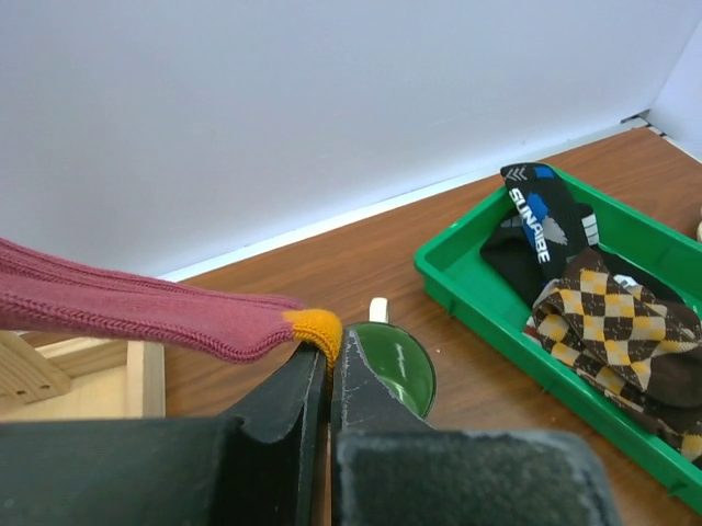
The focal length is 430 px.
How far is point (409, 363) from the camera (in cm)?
35.1
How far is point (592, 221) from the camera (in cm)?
51.4
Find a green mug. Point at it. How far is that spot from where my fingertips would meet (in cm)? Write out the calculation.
Where the fingertips would meet: at (334, 337), depth ≈ 14.8 cm
Green mug: at (396, 356), depth ≈ 36.0 cm
Forward = object depth - fingertip depth = 36.0 - 14.8 = 21.2 cm
Right of the fingertips ≈ 4.0 cm
Down from the fingertips ≈ 5.1 cm
Total distance = √(forward² + right² + down²) = √(21.2² + 4.0² + 5.1²) = 22.2 cm
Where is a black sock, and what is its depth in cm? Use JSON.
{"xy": [540, 194], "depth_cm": 50.4}
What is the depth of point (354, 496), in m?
0.031
